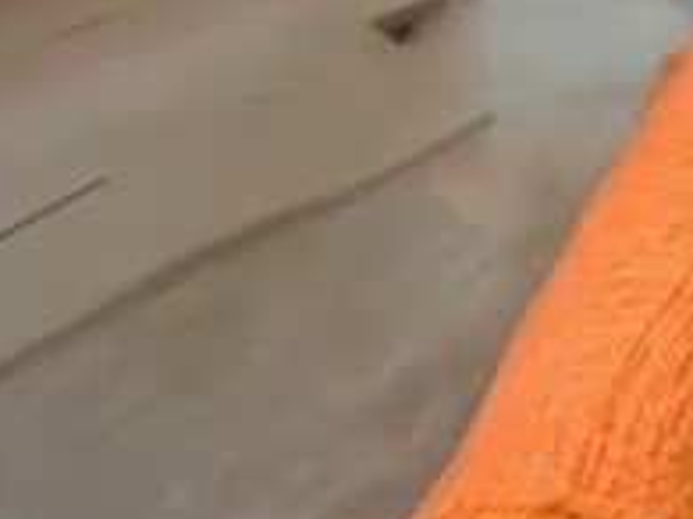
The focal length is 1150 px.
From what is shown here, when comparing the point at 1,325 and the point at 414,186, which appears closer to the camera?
the point at 1,325

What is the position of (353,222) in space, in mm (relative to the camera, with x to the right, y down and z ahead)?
(2, -5, 162)

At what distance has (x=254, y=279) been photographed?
0.15 meters

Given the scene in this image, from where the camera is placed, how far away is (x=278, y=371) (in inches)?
5.66

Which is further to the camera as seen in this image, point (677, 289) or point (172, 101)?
point (172, 101)

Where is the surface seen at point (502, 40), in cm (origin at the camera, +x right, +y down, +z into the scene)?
(2.6, -3.6, 19.4)

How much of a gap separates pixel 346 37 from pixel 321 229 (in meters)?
0.04

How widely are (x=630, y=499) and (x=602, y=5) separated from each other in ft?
0.44

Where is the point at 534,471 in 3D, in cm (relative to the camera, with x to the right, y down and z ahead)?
(1.5, 1.7, 9.2)

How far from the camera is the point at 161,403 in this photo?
140 millimetres

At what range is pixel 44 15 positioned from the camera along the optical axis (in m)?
0.19

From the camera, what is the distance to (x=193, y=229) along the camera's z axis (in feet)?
0.53

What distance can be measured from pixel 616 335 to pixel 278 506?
46mm

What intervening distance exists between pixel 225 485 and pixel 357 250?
40 mm

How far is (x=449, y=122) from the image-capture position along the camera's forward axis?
17.9 cm

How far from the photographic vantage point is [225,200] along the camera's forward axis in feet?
0.54

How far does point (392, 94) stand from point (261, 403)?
0.205 ft

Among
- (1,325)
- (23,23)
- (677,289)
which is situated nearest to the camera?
(677,289)

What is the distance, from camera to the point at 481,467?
0.314 ft

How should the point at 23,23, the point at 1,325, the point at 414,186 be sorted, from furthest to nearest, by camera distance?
1. the point at 23,23
2. the point at 414,186
3. the point at 1,325

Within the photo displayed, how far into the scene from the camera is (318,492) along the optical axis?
0.433ft

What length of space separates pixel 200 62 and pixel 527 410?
4.03 inches

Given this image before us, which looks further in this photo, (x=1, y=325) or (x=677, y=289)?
(x=1, y=325)
